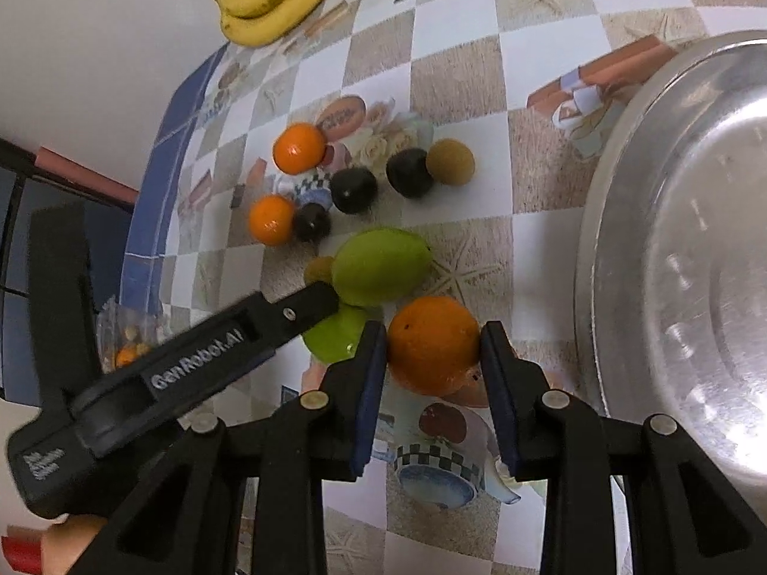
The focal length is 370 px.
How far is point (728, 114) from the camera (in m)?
0.125
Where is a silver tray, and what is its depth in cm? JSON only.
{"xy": [740, 297], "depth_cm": 11.4}
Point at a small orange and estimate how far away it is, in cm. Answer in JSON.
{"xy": [300, 147], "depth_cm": 24.0}
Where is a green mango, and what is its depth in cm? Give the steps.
Position in the image: (379, 265)
Opposite edges: (370, 230), (391, 300)
Apparent size = √((391 - 370)² + (300 - 230)²) = 73 px
True size ≈ 3.7 cm
Distance from the camera = focal length × true size / apparent size = 370 × 3.7 / 73 = 18.8 cm
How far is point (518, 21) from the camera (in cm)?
20.2
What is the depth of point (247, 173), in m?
0.316
